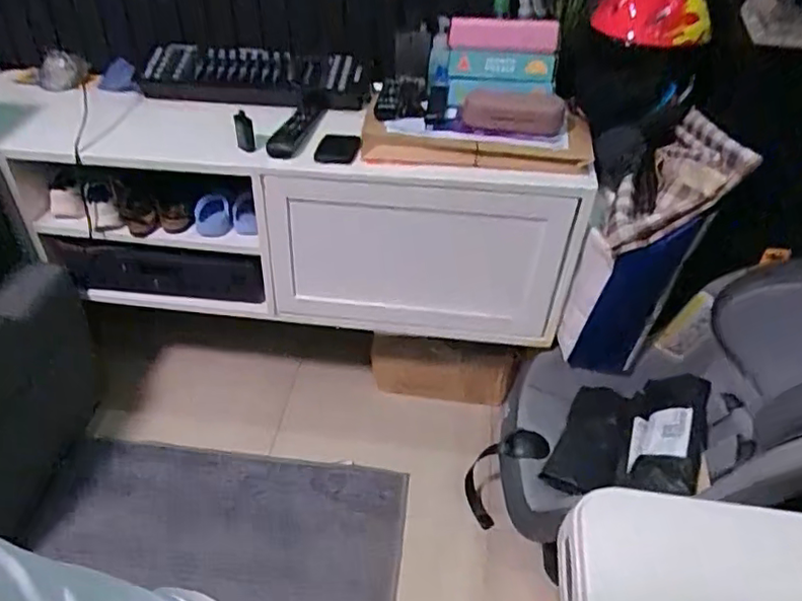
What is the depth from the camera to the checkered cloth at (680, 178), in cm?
102.0
